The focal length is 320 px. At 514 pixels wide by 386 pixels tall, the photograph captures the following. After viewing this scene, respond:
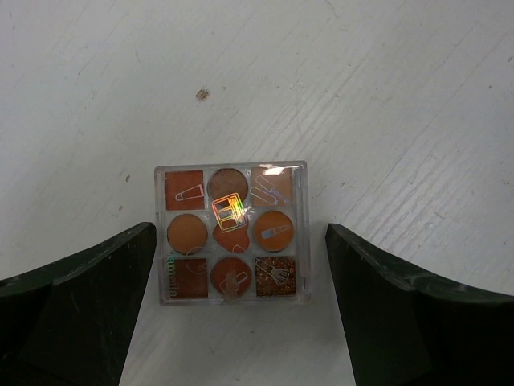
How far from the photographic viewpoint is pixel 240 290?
0.149 meters

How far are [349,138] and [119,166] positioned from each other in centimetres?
11.3

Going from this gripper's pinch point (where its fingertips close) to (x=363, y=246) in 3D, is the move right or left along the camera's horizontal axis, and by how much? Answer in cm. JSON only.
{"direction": "right", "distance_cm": 4.5}

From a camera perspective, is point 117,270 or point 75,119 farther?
point 75,119

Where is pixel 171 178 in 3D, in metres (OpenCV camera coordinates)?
(-0.038, -0.008, 0.151)

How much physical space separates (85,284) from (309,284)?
3.92 inches

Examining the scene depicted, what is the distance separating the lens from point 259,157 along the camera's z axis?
6.02 inches

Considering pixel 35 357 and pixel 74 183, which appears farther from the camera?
pixel 74 183

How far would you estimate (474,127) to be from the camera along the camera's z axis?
0.488 feet

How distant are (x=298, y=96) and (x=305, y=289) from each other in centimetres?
9.3

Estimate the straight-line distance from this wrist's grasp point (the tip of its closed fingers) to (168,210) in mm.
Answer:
36

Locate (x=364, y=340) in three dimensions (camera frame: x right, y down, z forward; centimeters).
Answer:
(3.6, 4.6, 9.9)

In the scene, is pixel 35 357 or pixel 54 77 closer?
pixel 35 357

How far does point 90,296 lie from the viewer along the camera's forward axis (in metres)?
0.092

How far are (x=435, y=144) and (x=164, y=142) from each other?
0.131 metres

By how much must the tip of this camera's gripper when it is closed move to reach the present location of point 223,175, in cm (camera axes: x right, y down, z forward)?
(-0.8, -2.6, 0.0)

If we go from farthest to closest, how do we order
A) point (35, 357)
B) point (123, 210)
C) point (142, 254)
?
point (123, 210), point (142, 254), point (35, 357)

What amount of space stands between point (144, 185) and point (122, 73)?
2.27 inches

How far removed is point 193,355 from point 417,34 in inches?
7.49

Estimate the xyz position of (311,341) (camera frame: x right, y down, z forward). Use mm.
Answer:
(30, 70, 152)

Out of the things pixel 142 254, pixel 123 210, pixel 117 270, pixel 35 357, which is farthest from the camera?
pixel 123 210

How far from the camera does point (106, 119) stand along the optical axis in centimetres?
15.7

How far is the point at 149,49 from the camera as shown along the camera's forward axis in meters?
0.156

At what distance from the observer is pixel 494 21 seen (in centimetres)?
14.8

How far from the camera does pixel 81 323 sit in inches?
3.45

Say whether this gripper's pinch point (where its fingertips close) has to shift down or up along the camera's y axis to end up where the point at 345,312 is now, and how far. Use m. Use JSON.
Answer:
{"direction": "down", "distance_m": 0.027}

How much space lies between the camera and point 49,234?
0.158 m
